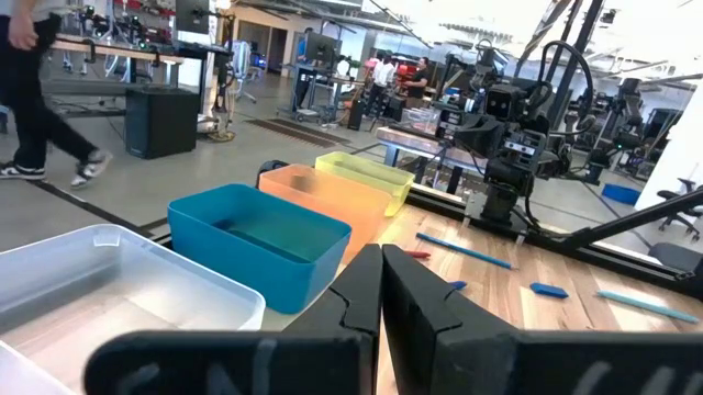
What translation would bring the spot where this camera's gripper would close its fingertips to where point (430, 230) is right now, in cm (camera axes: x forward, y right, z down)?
(54.9, 13.1, 3.7)

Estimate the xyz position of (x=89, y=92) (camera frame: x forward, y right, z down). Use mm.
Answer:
(3241, -2432, -995)

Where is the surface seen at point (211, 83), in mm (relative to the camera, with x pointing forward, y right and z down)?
(4533, -1821, -1496)

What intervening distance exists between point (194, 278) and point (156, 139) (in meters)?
3.33

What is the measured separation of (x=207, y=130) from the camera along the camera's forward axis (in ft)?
13.59

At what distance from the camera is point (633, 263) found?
2.205 feet

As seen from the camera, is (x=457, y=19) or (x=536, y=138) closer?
(x=536, y=138)

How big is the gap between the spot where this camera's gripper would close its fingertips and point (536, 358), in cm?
7.4

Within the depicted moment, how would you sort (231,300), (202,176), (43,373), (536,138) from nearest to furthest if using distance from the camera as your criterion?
(43,373) → (231,300) → (536,138) → (202,176)

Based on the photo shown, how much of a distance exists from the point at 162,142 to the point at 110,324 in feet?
10.98

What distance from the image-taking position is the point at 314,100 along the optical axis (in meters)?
5.58

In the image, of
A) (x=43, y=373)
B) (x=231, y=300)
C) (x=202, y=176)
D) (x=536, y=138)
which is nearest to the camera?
(x=43, y=373)

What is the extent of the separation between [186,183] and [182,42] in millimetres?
1849

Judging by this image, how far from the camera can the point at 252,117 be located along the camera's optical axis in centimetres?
538.9

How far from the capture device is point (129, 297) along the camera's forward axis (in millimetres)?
330

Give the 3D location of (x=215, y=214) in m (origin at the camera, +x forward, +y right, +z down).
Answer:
(0.468, -0.182, 0.018)

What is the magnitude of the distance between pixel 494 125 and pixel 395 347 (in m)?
0.59

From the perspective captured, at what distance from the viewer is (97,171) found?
2623mm

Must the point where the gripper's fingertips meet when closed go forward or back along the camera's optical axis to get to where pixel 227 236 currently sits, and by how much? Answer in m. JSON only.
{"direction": "forward", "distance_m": 0.245}

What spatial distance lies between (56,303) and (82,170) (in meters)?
2.82

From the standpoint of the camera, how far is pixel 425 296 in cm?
7.1

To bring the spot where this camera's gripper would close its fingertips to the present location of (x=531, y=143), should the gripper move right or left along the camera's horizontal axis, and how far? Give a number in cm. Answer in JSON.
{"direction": "right", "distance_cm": 26.5}

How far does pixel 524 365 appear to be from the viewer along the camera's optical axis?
0.04 meters

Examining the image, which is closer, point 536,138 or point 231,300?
point 231,300

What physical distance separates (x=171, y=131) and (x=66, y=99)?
1182 millimetres

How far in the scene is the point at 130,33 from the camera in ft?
11.74

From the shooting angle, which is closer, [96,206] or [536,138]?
[536,138]
